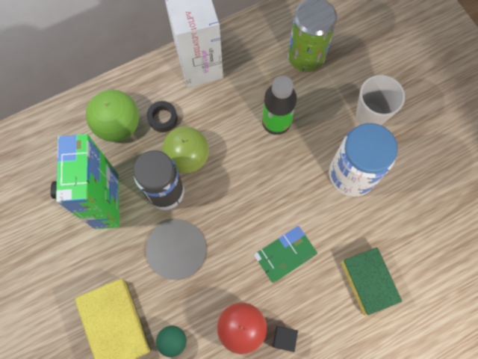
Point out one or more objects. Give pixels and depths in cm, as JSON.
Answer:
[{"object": "ball", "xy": [171, 341], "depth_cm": 70.9}, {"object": "coaster", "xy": [175, 250], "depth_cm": 78.6}]

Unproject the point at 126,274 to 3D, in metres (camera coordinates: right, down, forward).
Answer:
(-0.174, 0.148, 0.780)

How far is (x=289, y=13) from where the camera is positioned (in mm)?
915

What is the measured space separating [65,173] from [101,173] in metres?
0.075

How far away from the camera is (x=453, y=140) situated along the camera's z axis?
843 millimetres

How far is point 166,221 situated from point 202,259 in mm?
86

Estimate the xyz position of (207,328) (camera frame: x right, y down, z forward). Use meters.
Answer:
(-0.048, 0.224, 0.756)

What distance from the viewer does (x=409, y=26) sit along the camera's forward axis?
906mm

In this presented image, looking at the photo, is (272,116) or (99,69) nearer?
(272,116)

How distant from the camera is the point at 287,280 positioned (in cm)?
77.6

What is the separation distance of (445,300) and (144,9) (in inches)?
33.99

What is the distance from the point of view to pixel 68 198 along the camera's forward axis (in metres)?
0.632

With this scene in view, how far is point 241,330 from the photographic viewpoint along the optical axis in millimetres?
692

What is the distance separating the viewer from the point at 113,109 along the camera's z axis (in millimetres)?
777

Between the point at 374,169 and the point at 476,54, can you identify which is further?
the point at 476,54

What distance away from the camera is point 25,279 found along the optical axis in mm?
778

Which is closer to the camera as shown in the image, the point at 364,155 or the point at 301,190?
the point at 364,155

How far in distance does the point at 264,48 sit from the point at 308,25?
0.141m
